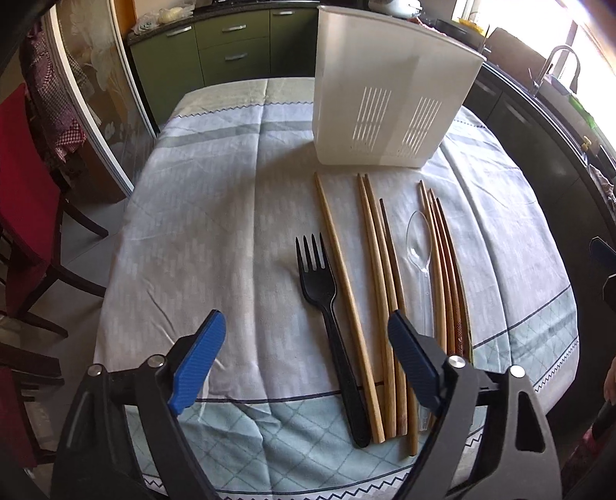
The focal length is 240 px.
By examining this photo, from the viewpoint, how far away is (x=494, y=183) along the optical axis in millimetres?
254

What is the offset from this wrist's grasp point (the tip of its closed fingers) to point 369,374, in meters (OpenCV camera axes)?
(0.045, 0.051, 0.016)

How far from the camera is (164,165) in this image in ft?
0.746

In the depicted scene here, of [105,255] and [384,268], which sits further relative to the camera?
[105,255]

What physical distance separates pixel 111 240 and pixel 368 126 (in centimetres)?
133.3

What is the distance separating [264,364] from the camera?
0.150 m

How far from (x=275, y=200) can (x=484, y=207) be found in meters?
0.251

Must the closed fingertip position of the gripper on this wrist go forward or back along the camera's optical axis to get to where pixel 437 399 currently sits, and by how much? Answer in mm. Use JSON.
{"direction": "back", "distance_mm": 72}

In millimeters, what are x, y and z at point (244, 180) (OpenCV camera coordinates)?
(-61, -70, 219)

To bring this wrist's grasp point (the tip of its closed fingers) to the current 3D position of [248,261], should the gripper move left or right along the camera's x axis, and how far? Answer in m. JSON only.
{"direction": "left", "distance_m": 0.046}

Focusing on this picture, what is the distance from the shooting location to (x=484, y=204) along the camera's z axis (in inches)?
9.09

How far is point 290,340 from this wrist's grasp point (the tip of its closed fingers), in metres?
0.042

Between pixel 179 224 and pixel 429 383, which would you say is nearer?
pixel 429 383

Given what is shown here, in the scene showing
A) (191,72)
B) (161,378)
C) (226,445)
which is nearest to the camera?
(161,378)

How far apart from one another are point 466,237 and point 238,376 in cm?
24.6

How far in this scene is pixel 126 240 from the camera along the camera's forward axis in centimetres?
18.4

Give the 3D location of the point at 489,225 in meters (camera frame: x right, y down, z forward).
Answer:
(0.217, -0.032, 0.217)

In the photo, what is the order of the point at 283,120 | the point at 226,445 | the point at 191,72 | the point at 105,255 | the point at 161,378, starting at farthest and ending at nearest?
the point at 191,72 > the point at 105,255 > the point at 283,120 > the point at 226,445 > the point at 161,378

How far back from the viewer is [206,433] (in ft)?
0.399

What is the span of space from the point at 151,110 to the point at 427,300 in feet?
5.866

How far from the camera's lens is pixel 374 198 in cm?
21.4

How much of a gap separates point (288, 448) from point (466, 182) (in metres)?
0.337

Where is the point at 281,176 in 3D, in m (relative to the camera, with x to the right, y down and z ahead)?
(-0.024, -0.074, 0.224)

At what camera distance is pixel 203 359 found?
0.085 m

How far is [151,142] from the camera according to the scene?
114.2 cm

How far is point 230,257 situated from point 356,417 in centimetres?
15.6

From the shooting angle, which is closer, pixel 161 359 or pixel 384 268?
pixel 161 359
